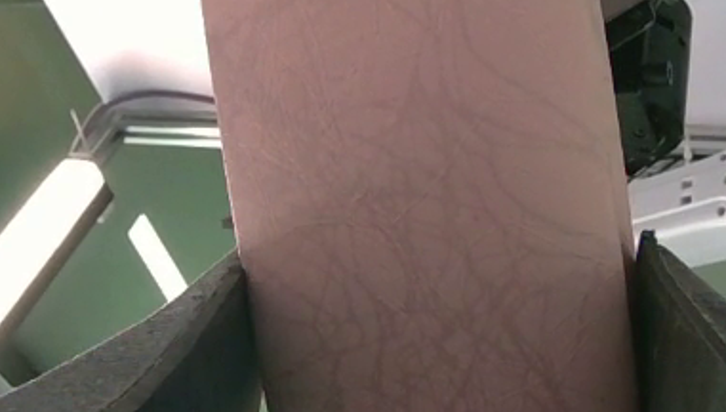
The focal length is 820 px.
Can you tell how far the surface at [471, 138] is from the camera, in m? Answer: 0.115 metres
Can you tell how far the surface at [174, 20] is from the camera, in m? Answer: 0.930 metres
Can you tell how far the surface at [484, 111] is from the camera, in m? Answer: 0.114 metres
Can you tell how far the surface at [563, 92] is from the camera, in m? Answer: 0.116 metres
Can you tell how far the surface at [23, 109] is from the camera, in m? Answer: 1.465 metres
Can you tell how far the surface at [322, 4] is from the camera, in m? Answer: 0.116 metres
What's the distance to the surface at [603, 330] from the camera position, in m? Answer: 0.121 metres
